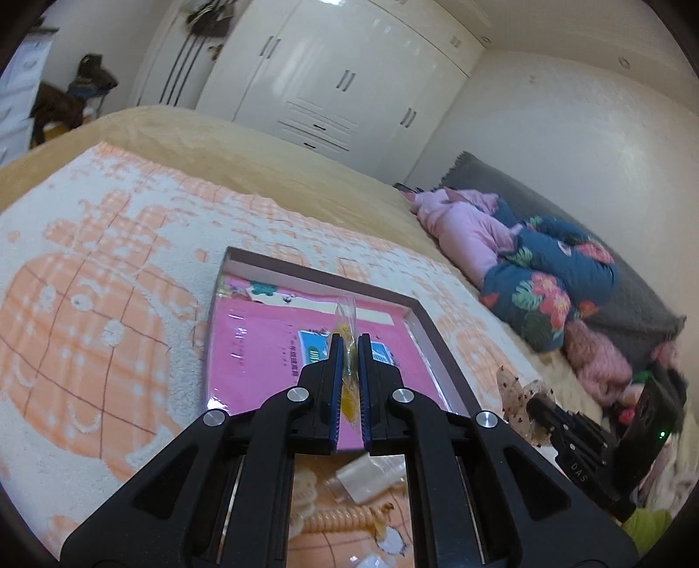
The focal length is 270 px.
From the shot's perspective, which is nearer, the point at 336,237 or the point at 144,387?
the point at 144,387

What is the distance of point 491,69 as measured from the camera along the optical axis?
1.949m

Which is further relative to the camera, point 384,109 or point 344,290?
point 384,109

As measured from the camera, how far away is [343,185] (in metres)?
1.085

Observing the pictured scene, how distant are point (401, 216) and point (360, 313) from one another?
879mm

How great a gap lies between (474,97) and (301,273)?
2988mm

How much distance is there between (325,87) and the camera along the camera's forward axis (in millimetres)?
2034

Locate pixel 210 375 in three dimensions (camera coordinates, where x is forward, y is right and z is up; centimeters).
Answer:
(19.5, -11.7, -8.1)

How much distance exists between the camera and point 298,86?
77.01 inches

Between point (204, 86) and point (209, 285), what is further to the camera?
point (204, 86)

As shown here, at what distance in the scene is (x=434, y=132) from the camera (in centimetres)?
261.7

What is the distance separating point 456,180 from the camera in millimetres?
2001

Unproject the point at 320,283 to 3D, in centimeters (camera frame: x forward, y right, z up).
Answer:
(35.8, -3.9, -0.6)

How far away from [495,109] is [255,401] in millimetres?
2867

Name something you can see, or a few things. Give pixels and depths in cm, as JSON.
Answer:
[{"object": "shallow brown box", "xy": [244, 255], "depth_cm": 30.2}]

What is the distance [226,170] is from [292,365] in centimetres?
53.8

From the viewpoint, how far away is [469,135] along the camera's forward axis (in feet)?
7.212

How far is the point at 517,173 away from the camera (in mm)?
1729
